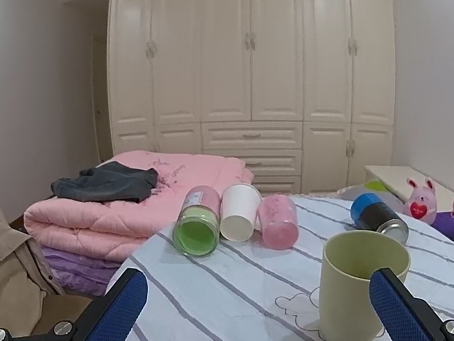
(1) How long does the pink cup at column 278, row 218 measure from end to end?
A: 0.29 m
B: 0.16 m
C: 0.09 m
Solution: C
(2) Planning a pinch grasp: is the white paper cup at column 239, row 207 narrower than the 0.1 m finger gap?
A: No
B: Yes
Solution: B
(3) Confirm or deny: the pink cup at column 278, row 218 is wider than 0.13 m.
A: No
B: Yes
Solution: A
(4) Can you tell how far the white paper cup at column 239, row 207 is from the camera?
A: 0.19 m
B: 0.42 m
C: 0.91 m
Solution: B
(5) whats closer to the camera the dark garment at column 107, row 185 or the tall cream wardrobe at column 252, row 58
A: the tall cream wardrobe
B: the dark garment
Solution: B
